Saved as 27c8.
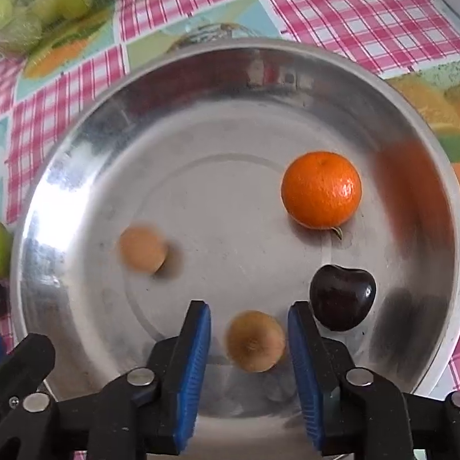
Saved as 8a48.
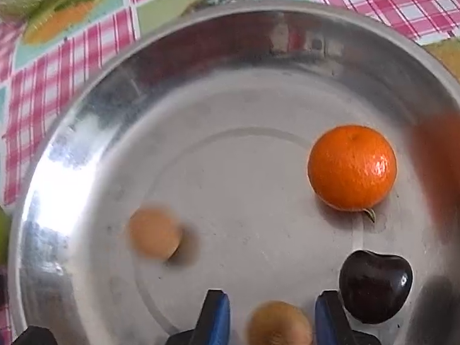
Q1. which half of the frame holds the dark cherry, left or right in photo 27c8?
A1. right

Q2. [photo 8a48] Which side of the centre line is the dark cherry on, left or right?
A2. right

